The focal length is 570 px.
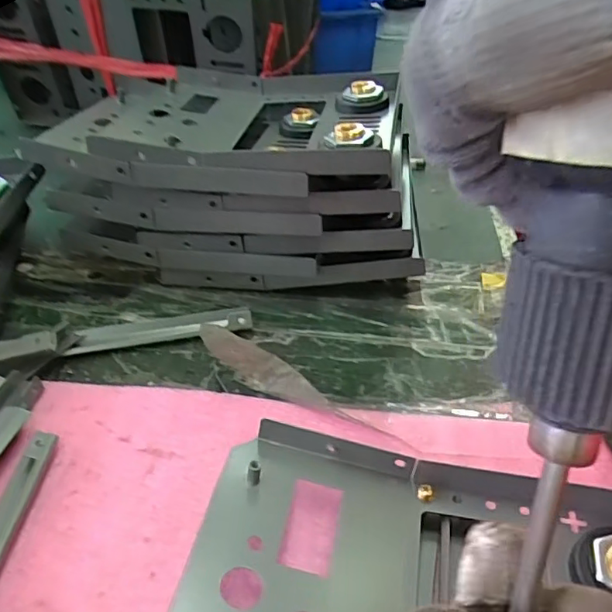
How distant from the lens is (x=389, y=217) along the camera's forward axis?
34.0cm

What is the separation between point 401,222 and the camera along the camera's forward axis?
0.34m

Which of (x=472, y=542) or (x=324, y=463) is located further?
(x=324, y=463)

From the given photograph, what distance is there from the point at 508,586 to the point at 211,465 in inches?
6.68

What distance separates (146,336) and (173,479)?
0.355ft

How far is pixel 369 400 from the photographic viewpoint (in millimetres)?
314

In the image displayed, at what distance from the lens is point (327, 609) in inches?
8.16

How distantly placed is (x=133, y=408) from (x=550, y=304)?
0.813ft

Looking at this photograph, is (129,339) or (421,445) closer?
(421,445)

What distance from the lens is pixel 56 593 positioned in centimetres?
22.4

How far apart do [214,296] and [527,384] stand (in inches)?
11.98

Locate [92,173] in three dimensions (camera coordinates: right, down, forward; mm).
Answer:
(-130, -81, 346)

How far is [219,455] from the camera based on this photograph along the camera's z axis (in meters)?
0.28

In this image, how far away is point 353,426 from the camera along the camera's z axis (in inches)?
11.50

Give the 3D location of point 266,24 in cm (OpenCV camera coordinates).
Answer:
(-3.4, -23.8, 47.9)

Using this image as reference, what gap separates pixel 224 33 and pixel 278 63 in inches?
2.09

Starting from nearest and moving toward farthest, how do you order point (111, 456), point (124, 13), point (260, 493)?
point (260, 493) < point (111, 456) < point (124, 13)

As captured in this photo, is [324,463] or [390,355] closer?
[324,463]

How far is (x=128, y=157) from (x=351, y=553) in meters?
0.25

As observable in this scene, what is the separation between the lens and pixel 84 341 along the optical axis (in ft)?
1.11

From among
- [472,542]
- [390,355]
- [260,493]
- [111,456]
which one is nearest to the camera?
[472,542]

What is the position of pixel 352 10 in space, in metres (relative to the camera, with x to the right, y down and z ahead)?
(0.062, -0.395, 0.756)

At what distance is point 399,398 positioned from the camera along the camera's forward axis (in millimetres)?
316
